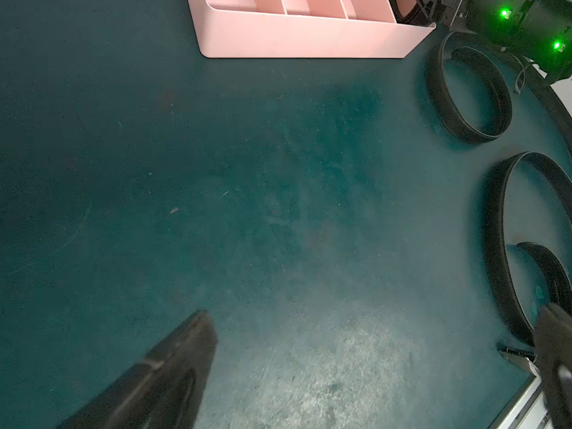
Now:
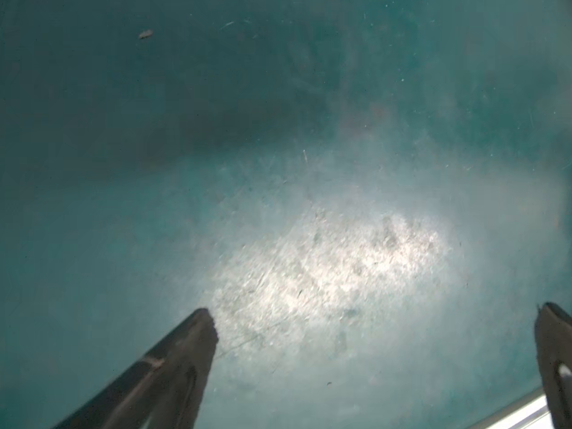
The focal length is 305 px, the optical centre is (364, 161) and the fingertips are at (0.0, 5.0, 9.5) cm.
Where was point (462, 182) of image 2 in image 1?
[392, 264]
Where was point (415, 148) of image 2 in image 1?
[355, 247]
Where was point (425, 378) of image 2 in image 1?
out of view
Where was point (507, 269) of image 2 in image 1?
[439, 323]
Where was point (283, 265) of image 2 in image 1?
[278, 358]
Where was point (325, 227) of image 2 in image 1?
[304, 320]
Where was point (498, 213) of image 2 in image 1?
[422, 281]
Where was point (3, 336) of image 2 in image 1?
out of view
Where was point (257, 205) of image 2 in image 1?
[254, 313]
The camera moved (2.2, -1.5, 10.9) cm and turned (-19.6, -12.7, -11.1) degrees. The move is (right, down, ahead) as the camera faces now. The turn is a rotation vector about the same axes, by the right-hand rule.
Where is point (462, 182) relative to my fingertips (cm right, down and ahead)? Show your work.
Same point in image 1: (392, 264)
Lens distortion: small, but non-square pixels can throw off triangulation
Depth by eye: about 23.8 cm
Right of the camera = (x - centre x) * depth / focal length = (462 - 364) * 23.8 / 305 = 7.6 cm
Down from the camera = (y - centre y) * depth / focal length = (182 - 161) * 23.8 / 305 = 1.6 cm
From the fingertips = (right, down, depth) - fingertips = (7.6, 1.6, 23.8) - (0.0, 5.0, 9.5) = (7.6, -3.4, 14.3) cm
Between the fingers? no
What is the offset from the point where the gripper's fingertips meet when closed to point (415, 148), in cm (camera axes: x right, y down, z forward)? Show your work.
Same point in image 1: (355, 247)
Lens distortion: small
Without the rotation = (355, 247) rotated by (19.6, 12.7, 11.1) degrees = (417, 144)
Parallax in y = 144 - 148 = -4 px, too small to triangulate
Depth by eye: about 22.2 cm
Right of the camera = (x - centre x) * depth / focal length = (415 - 364) * 22.2 / 305 = 3.7 cm
Down from the camera = (y - centre y) * depth / focal length = (148 - 161) * 22.2 / 305 = -0.9 cm
From the fingertips = (right, down, depth) - fingertips = (3.7, -0.9, 22.2) - (0.0, 5.0, 9.5) = (3.7, -5.9, 12.7) cm
Between the fingers? no
